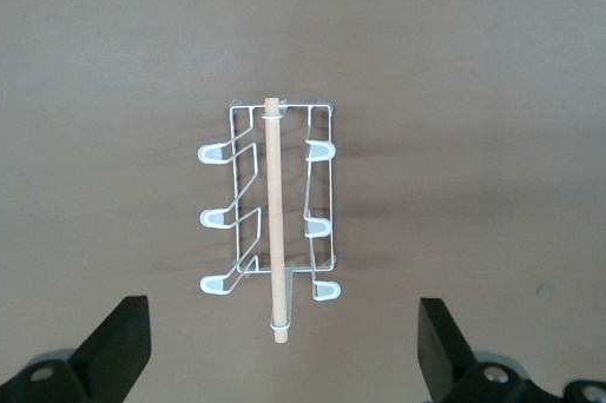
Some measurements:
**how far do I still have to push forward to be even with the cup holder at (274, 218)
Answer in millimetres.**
281 millimetres

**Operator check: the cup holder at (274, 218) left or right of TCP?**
left

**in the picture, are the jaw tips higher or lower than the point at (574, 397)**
higher

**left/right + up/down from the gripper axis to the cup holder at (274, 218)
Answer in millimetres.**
left 28 millimetres, down 27 millimetres

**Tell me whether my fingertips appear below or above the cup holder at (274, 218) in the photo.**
below

